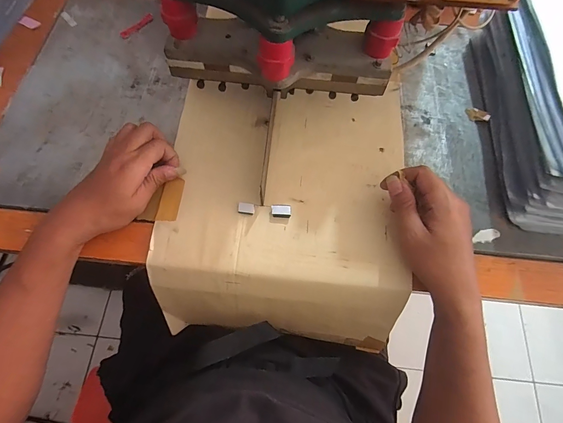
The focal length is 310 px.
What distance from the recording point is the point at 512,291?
35.2 centimetres

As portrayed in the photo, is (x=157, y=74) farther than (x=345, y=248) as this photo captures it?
Yes

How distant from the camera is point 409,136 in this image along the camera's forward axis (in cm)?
43.0

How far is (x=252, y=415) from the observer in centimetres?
28.3

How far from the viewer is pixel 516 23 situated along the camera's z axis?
395 millimetres

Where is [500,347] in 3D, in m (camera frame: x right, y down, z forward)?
(0.802, 0.499, 1.124)

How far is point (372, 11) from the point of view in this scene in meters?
0.302

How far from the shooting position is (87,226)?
12.72 inches

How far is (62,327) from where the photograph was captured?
1061 millimetres

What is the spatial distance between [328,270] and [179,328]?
0.791 feet

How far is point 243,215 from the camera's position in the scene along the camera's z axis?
374mm

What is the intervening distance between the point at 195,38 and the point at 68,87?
0.767ft

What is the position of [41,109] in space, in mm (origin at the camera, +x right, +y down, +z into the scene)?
(-333, -141, 426)

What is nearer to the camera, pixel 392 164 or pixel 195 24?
pixel 195 24

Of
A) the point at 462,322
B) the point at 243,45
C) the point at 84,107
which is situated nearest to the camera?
the point at 462,322

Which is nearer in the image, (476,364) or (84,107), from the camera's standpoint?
(476,364)

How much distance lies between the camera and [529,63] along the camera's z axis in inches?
14.76

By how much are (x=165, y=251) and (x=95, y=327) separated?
0.969 meters

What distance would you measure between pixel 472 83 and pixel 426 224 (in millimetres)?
298

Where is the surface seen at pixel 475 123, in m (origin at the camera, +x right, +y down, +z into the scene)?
(0.282, -0.128, 0.445)

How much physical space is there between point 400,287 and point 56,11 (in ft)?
2.218

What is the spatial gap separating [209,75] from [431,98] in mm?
324

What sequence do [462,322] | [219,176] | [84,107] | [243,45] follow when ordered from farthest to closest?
[84,107] → [219,176] → [243,45] → [462,322]
